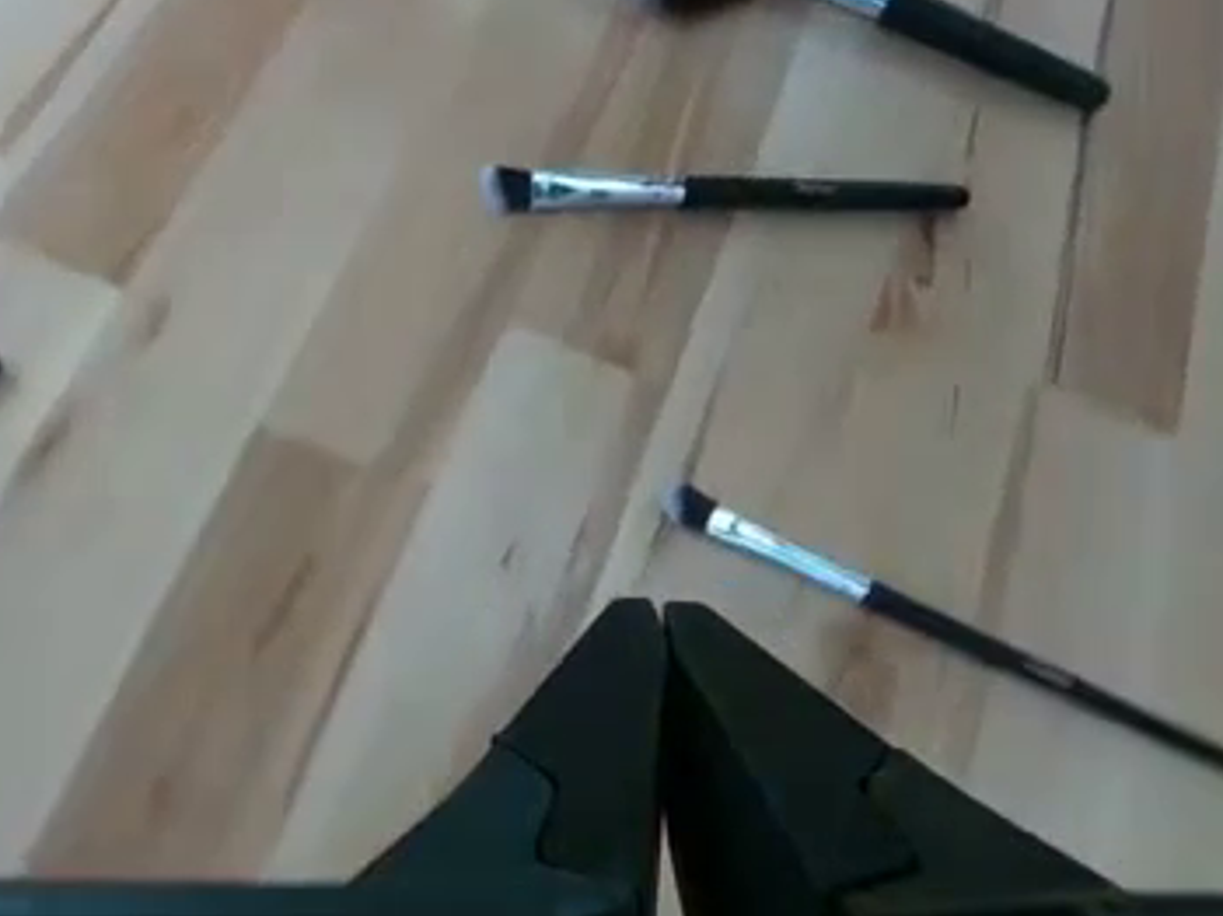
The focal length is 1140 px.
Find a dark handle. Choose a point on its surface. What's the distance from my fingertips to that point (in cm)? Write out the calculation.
Where the fingertips would meet: pixel (675, 665), depth ≈ 11.0 cm
Dark handle: pixel (924, 19), depth ≈ 33.5 cm
Ahead = object depth - fingertip depth = 33.5 - 11.0 = 22.5 cm
Right of the fingertips ≈ 9.5 cm
Down from the fingertips ≈ -15.2 cm
Distance = √(ahead² + right² + down²) = √(22.5² + 9.5² + (-15.2)²) = 28.8 cm
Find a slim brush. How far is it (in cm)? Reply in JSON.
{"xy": [697, 512], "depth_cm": 27.0}
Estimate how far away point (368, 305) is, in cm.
28.1
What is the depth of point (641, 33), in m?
0.326
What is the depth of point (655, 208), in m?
0.304
